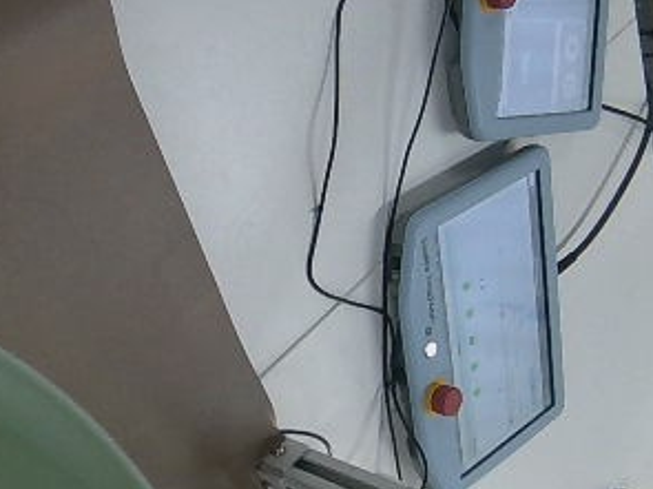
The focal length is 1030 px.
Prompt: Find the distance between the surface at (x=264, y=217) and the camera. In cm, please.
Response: Roughly 78.7 centimetres.

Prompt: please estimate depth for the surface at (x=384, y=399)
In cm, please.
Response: 93.8 centimetres.

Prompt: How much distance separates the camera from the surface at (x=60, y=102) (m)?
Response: 0.513 metres from the camera.

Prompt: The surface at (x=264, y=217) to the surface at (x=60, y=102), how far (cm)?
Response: Looks like 29.2 centimetres.

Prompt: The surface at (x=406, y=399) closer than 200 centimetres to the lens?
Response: yes

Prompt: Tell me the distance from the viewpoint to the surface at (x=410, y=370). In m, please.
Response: 0.908 metres, roughly.

